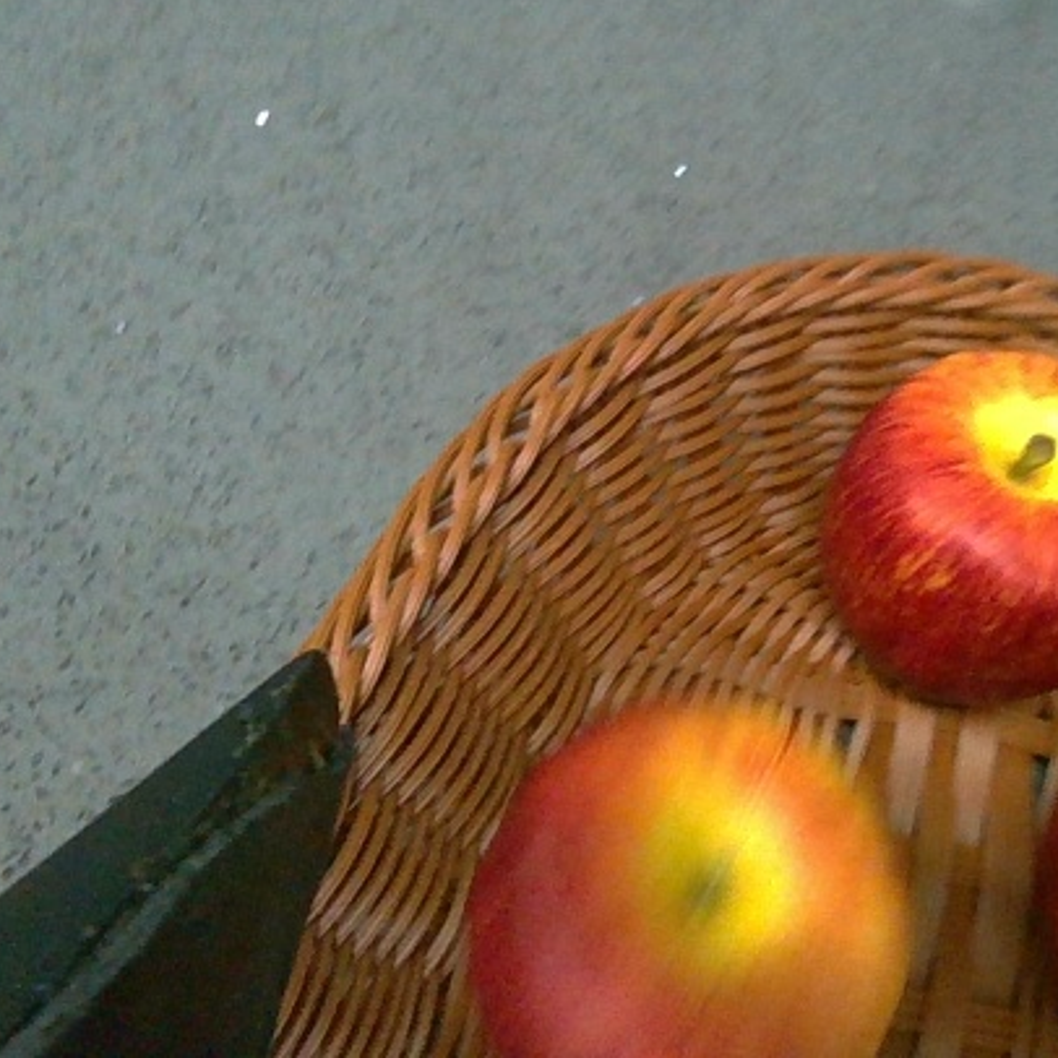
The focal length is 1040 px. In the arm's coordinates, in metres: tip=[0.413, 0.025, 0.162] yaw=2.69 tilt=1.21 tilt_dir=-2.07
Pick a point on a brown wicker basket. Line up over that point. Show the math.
Brown wicker basket: pixel (600, 551)
Spot straight below the gripper: (656, 871)
Error right in the picture ≈ -0.008 m
Error up in the picture ≈ 0.080 m
Picture right, in the arm's axes = (cos(yaw), sin(yaw)) = (cos(2.69), sin(2.69)) = (-0.900, 0.436)
Picture up, in the arm's axes = (-sin(yaw), cos(yaw)) = (-0.436, -0.900)
Move = error right × picture right + error up × picture up = -0.008 × (-0.900, 0.436) + 0.080 × (-0.436, -0.900) = (-0.028, -0.075) m
Goal = tip + move = (0.413, 0.025) + (-0.028, -0.075) = (0.385, -0.050) m
Distance to move = √((-0.028)² + (-0.075)²) = 0.080 m
Already lined up (within 0.02 m)? 0.080 ≥ 0.02, so no
